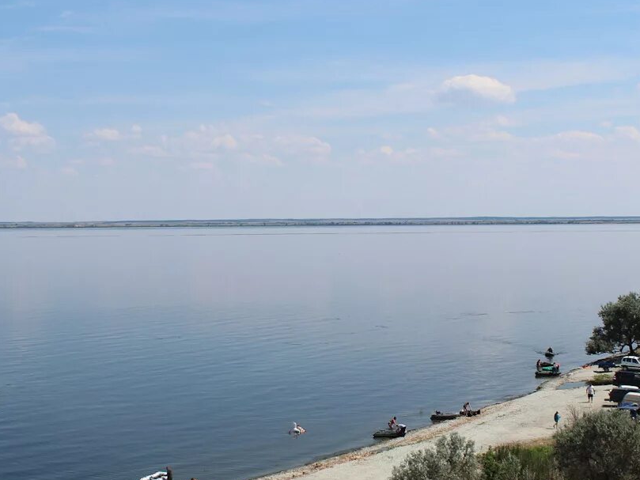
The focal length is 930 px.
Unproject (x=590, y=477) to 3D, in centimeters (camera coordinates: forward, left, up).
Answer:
(3978, -1151, -1011)

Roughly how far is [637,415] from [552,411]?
981cm

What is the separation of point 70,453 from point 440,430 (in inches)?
1033

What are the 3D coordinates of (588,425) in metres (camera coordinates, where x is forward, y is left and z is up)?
(39.81, -11.43, -7.91)

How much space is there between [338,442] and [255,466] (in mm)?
8580

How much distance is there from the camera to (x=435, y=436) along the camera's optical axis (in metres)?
66.4

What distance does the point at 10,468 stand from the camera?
5993 centimetres

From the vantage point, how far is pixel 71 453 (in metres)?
63.9

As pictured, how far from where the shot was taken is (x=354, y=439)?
69.3 meters

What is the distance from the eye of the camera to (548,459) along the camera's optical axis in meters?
49.6

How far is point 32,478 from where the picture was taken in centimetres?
5830

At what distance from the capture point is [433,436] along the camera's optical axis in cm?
6618

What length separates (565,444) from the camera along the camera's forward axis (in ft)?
131

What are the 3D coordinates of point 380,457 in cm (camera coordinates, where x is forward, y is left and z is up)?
(5974, -384, -1391)

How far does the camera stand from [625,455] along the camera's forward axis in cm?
3907
